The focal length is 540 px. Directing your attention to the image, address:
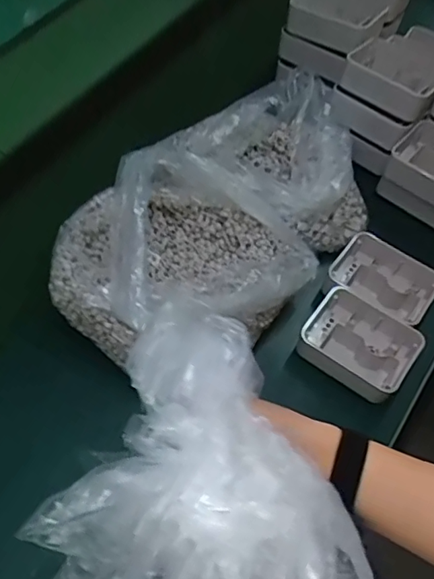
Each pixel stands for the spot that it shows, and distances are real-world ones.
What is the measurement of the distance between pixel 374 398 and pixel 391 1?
1.946ft

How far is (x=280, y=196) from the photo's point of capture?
0.695 m

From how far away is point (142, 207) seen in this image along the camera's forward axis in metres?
0.555

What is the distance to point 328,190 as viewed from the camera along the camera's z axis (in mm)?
715

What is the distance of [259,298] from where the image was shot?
0.608 metres

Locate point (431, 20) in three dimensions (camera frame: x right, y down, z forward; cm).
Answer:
(40.4, -50.2, 110.6)

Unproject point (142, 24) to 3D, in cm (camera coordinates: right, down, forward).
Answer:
(-19.6, -67.9, 147.8)

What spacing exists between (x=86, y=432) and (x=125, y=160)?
44.2 cm

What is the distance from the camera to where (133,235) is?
55.2cm

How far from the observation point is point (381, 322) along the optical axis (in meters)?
0.672

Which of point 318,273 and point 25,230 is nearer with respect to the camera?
point 318,273

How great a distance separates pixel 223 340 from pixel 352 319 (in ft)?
1.185

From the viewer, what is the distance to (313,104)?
0.786 metres

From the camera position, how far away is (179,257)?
66.4 cm

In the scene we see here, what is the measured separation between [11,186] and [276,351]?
469 millimetres

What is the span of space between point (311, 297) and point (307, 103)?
0.891 ft

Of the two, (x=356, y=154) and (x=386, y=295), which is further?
(x=356, y=154)

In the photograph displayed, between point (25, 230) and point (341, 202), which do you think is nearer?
point (341, 202)

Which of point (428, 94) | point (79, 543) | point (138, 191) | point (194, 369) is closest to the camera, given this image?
point (79, 543)

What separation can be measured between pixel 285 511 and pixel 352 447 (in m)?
0.154

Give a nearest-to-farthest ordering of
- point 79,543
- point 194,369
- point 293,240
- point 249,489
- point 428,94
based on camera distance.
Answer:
point 249,489 < point 79,543 < point 194,369 < point 293,240 < point 428,94

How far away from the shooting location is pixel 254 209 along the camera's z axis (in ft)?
2.186

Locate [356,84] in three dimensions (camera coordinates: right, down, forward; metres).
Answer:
(0.191, -0.278, 0.789)
